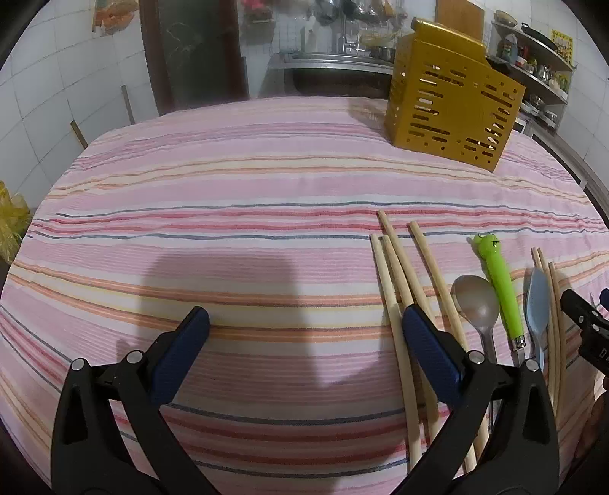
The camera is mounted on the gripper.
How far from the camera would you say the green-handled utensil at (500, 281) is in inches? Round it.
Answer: The camera depth at the green-handled utensil at (500, 281) is 4 inches.
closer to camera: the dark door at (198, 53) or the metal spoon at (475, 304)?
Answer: Depth-wise, of the dark door at (198, 53) and the metal spoon at (475, 304), the nearer is the metal spoon.
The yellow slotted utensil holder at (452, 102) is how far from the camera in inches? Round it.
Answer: Seen from the camera, the yellow slotted utensil holder at (452, 102) lies at a depth of 7 inches.
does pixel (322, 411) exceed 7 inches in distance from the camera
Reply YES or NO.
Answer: NO
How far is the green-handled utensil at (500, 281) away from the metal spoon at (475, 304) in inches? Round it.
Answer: The segment joining the green-handled utensil at (500, 281) and the metal spoon at (475, 304) has a length of 1 inch.
